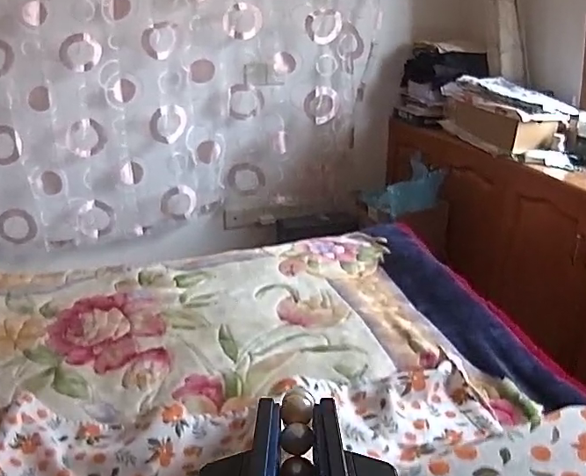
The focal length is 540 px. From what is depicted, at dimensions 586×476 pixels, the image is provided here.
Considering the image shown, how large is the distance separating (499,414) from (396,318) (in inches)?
14.69

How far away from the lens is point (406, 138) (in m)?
2.27

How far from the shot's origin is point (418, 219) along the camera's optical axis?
6.512 feet

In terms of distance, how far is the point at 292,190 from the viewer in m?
2.28

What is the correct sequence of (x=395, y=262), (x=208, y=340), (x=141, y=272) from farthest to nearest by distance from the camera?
(x=395, y=262)
(x=141, y=272)
(x=208, y=340)

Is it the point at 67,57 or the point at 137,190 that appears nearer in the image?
the point at 67,57

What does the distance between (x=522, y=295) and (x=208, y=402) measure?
1254mm

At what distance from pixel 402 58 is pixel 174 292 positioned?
5.164 ft

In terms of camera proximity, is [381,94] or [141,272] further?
[381,94]

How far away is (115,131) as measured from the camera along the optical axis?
1946 millimetres

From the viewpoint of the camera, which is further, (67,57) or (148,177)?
(148,177)

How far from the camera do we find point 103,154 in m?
1.96

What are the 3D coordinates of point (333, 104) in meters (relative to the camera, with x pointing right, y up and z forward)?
(0.167, 0.561, 2.211)

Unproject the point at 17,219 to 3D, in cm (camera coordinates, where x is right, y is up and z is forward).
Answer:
(-106.5, 8.5, 190.1)

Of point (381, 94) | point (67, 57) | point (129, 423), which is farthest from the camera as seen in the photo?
point (381, 94)

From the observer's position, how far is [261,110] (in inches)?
83.73

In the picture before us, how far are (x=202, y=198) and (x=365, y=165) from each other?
73.6cm

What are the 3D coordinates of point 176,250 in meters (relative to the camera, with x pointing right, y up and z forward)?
(-0.483, -0.050, 2.206)

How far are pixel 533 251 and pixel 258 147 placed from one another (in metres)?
1.14

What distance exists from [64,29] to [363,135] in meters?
1.31

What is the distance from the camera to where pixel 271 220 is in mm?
2300

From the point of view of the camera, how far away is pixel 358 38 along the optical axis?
2147 millimetres

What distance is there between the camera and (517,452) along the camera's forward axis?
17.44 inches
